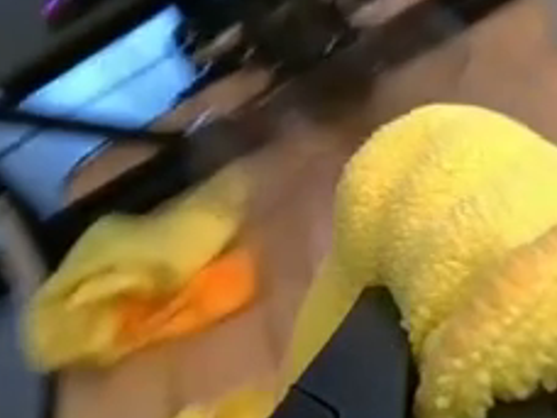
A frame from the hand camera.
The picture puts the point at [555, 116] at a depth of 27 inches.
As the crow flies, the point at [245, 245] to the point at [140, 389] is 7 inches.
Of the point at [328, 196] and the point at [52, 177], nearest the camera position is the point at [328, 196].
